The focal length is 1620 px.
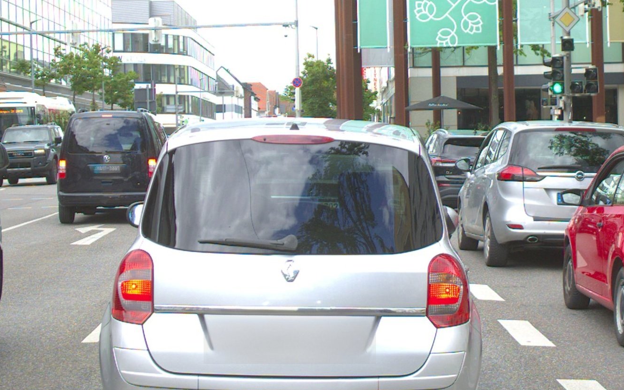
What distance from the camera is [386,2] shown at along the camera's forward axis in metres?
64.6

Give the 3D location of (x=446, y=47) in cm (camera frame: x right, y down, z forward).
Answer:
(597, -649, 7169)

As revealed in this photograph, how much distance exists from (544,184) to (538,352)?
20.9 feet

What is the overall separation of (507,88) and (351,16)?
10904 mm

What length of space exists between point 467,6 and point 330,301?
58668 millimetres

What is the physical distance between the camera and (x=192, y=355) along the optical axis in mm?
6647

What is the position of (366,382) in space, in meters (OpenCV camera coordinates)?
(0.22, 0.76, 6.63)

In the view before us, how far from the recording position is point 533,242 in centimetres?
1748

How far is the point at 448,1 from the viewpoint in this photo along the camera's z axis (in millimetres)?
64564

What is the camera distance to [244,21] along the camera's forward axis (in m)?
65.2

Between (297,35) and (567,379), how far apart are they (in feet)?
182

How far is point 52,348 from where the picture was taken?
36.8ft

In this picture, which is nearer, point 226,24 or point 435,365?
point 435,365

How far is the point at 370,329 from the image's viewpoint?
670cm

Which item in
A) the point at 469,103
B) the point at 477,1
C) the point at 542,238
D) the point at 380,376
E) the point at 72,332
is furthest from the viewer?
the point at 469,103

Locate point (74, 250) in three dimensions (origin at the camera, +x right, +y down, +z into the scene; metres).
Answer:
(-2.91, 0.67, 19.90)

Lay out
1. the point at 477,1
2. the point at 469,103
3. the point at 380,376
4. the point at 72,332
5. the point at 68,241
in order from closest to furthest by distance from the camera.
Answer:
the point at 380,376 → the point at 72,332 → the point at 68,241 → the point at 477,1 → the point at 469,103

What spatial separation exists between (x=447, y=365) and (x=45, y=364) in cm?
449

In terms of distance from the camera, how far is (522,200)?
17.5m

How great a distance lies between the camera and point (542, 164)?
686 inches

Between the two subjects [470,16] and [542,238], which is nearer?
[542,238]

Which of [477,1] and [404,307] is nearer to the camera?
[404,307]

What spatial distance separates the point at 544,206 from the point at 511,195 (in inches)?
17.7
